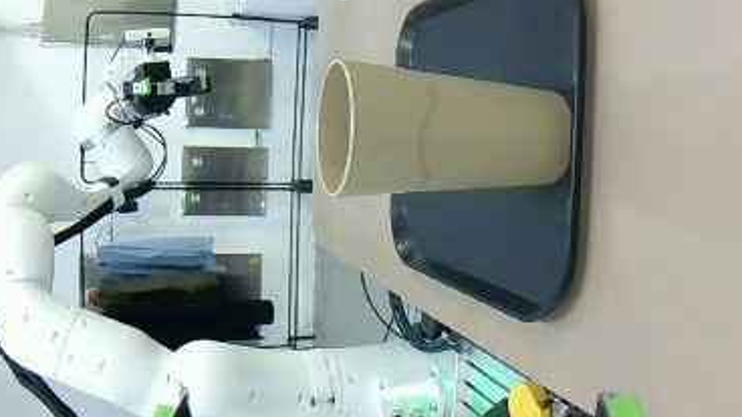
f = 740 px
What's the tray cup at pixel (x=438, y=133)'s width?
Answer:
Approx. 7.2 centimeters
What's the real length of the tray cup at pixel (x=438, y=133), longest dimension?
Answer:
Approx. 16.9 centimeters
